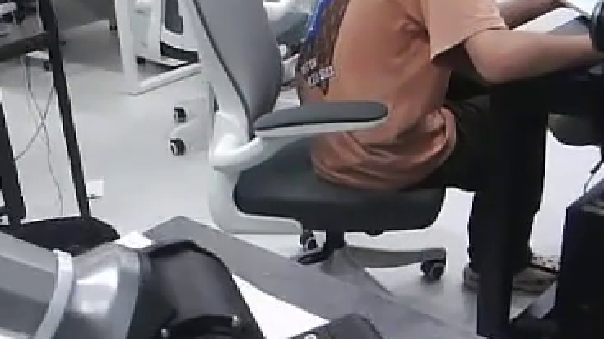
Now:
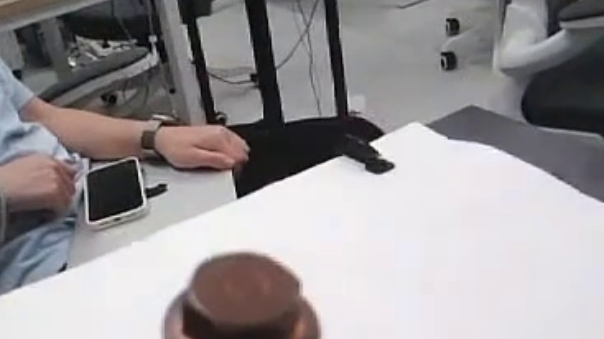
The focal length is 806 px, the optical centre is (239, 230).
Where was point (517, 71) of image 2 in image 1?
[227, 169]
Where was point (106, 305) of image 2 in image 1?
out of view
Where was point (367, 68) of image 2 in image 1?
[104, 153]
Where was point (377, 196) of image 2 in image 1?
hidden
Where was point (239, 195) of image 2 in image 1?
out of view
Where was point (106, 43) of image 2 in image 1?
out of view
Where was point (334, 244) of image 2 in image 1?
out of view
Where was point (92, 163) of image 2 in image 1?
out of view
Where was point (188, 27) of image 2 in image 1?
out of view
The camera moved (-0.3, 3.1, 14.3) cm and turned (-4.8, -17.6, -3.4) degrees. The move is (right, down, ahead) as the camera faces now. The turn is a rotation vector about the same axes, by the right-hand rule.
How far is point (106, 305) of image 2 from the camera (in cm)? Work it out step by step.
Same point in image 1: out of view, so can't triangulate
Estimated depth ≈ 62.8 cm
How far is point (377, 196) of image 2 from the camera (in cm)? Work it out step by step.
Same point in image 1: hidden, so can't triangulate
Estimated depth ≈ 69.5 cm
